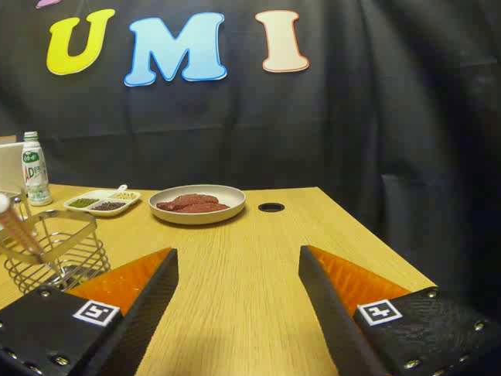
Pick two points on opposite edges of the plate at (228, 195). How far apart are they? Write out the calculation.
True size ≈ 19.1 cm
Edges: (150, 208), (244, 201)
Size in pixels = √((244 - 150)² + (208 - 201)²) = 94 px
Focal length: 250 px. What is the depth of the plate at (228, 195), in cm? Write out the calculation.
Distance = focal length × true size / size in pixels = 250 × 19.1 / 94 = 50.8 cm
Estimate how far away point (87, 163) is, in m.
0.77
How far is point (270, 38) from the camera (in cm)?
80.0
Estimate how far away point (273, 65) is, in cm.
80.5
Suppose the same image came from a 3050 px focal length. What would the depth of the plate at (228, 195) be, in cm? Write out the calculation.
Distance = focal length × true size / size in pixels = 3050 × 19.1 / 94 = 619.7 cm
